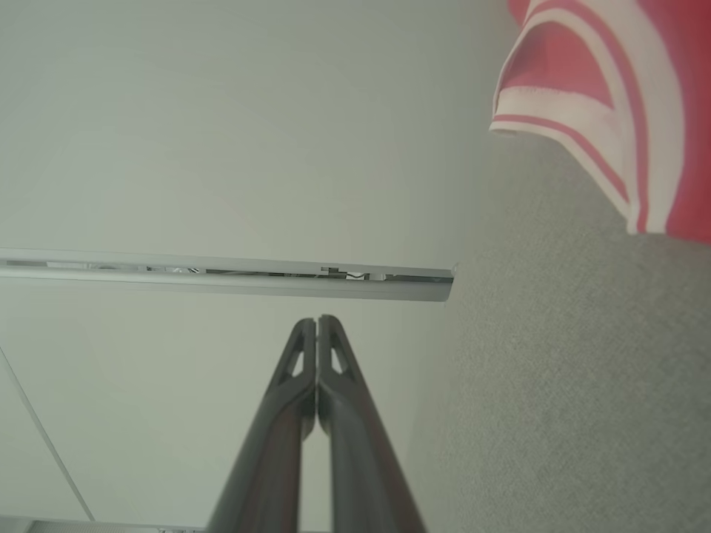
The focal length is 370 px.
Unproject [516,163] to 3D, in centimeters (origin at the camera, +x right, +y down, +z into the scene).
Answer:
(12.1, -7.7, 29.0)

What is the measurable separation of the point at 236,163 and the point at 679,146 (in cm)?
56.6

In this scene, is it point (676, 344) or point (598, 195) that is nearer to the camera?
point (676, 344)

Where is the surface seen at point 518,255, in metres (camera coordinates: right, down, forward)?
(0.114, -0.008, 0.273)

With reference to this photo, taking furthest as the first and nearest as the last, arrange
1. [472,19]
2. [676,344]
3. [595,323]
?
1. [472,19]
2. [595,323]
3. [676,344]

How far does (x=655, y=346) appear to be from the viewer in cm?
15.6

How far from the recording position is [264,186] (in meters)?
0.608

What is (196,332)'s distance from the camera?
716mm

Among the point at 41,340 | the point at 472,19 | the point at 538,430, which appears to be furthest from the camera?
the point at 41,340

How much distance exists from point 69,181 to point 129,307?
0.831 feet

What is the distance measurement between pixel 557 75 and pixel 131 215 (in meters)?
0.656

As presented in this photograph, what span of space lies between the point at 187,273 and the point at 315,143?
0.332 meters

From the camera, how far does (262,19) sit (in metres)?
0.487

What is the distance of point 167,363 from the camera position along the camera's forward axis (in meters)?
0.743

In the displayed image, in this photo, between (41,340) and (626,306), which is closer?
(626,306)

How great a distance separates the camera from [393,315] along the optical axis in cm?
74.9

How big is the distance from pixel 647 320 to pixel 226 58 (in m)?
0.562

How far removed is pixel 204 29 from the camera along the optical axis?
484 mm

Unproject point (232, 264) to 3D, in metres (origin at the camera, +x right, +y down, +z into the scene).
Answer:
(-0.229, -0.003, 0.666)

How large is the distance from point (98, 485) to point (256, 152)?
3.326 feet

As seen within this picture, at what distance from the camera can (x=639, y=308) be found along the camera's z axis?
165 millimetres

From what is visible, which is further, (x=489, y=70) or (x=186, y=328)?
(x=186, y=328)

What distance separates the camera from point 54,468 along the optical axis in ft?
2.847
